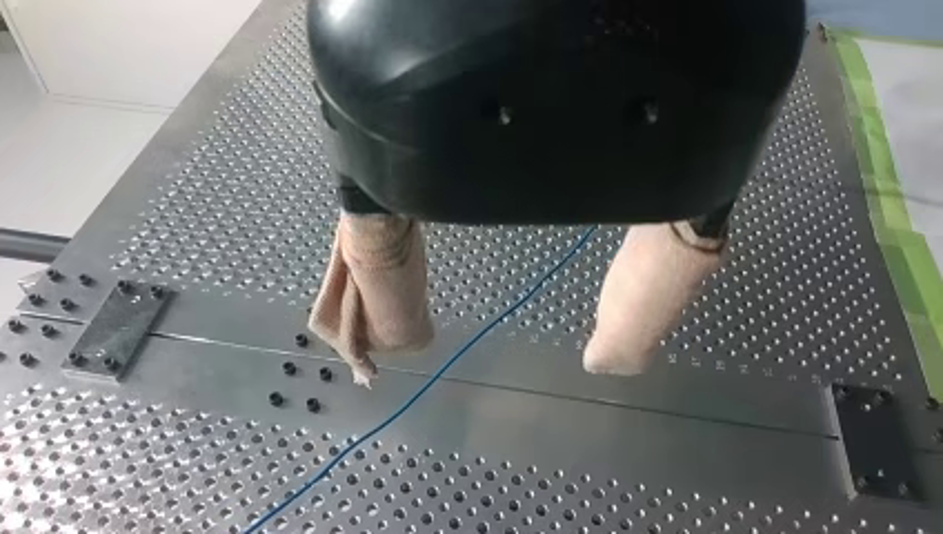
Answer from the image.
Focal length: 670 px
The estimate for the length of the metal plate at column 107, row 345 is 10 centimeters.
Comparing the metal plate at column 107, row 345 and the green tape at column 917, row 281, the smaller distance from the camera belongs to the metal plate.
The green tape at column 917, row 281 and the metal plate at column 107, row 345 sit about 74 centimeters from each other.
